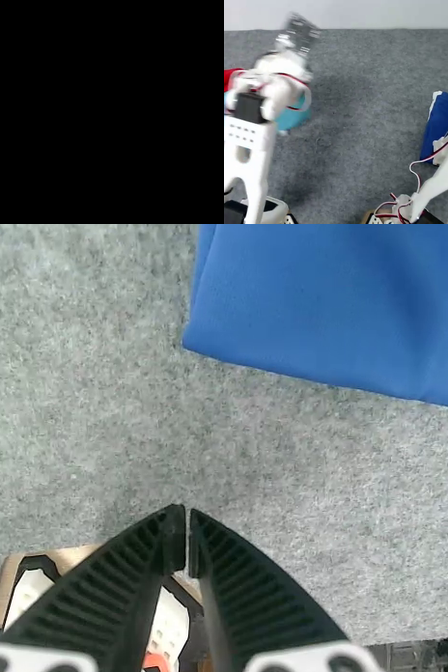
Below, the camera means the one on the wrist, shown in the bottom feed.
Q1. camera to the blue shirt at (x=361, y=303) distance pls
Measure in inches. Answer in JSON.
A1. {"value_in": 7.3}

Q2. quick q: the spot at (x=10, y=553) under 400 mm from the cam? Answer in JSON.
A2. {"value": true}

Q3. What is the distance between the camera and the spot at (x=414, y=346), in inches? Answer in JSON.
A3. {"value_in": 7.6}

